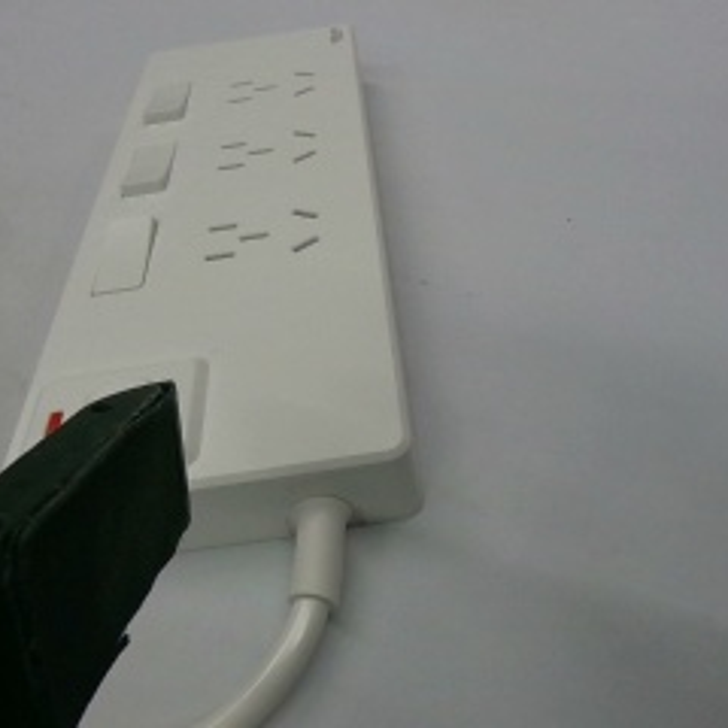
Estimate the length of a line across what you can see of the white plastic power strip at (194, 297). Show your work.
Real size ≈ 8.5 cm
Edge pixels: (55, 317), (385, 270)
Size in pixels = √((385 - 55)² + (317 - 270)²) = 333 px
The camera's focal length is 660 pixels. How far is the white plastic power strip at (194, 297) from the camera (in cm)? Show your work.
Depth = focal length · real size / size in pixels = 660 · 8.5 / 333 = 16.8 cm
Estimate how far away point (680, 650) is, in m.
0.12
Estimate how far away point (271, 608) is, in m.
0.14
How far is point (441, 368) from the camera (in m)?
0.17
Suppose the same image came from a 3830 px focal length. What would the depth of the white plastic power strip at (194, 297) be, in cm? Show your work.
Depth = focal length · real size / size in pixels = 3830 · 8.5 / 333 = 97.8 cm
